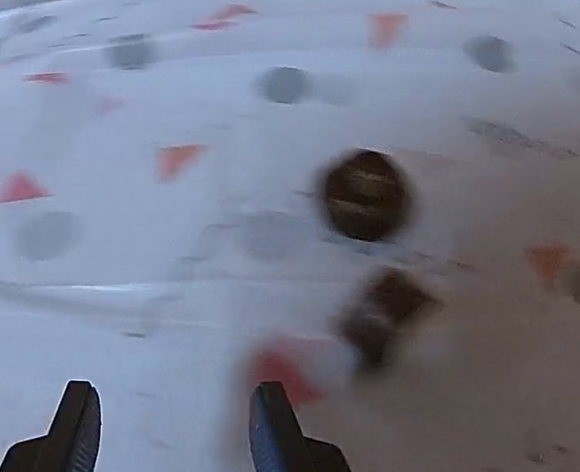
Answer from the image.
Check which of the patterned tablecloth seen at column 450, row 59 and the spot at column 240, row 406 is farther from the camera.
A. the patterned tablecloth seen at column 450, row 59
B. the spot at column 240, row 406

A

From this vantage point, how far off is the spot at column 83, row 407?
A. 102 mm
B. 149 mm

A

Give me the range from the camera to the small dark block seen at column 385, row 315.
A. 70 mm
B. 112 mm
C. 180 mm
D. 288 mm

C

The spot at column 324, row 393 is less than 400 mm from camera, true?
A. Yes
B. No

A

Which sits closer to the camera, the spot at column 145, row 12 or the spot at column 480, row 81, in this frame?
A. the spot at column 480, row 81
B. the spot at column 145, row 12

A

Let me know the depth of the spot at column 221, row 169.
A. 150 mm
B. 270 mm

B

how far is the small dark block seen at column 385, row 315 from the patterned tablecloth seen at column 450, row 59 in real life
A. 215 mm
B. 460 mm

A

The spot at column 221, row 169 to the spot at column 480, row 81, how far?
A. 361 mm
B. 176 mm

B

